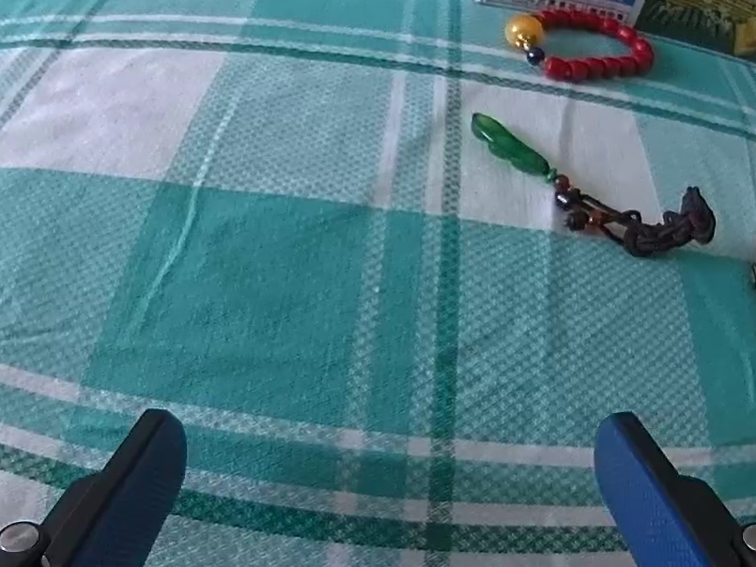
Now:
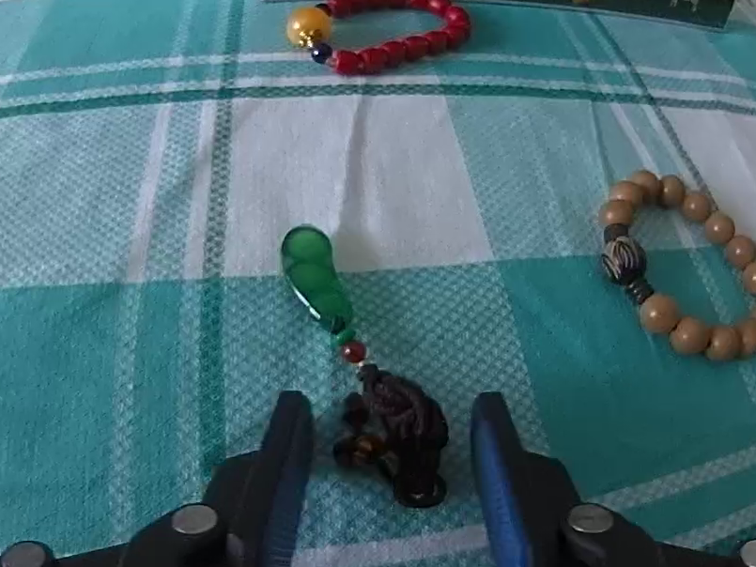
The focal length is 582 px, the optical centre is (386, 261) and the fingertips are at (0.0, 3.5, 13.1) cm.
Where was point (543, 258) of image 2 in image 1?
[707, 255]
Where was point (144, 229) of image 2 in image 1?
[388, 167]
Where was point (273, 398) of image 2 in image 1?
[499, 317]
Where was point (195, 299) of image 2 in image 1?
[436, 231]
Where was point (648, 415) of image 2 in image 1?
out of view
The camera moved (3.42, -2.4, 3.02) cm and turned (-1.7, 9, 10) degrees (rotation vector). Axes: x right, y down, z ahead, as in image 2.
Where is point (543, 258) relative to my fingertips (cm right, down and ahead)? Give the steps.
Same point in image 1: (707, 255)
Lens distortion: too large to triangulate
Depth: about 16.6 cm
Right of the camera = (x - centre x) * depth / focal length = (543 - 386) * 16.6 / 582 = 4.5 cm
Down from the camera = (y - centre y) * depth / focal length = (258 - 261) * 16.6 / 582 = -0.1 cm
Offset = (right, down, depth) - fingertips = (4.5, -0.1, 16.6) - (0.0, 3.5, 13.1) = (4.5, -3.6, 3.5) cm
Would closing now pinch that exact spot? no
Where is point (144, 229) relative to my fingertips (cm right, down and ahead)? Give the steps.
Same point in image 1: (388, 167)
Lens distortion: too large to triangulate
Depth: about 15.3 cm
Right of the camera: about -6.8 cm
Down from the camera: about -0.9 cm
Offset = (right, down, depth) - fingertips = (-6.8, -0.9, 15.3) - (0.0, 3.5, 13.1) = (-6.8, -4.4, 2.2) cm
Would closing now pinch that exact spot? no
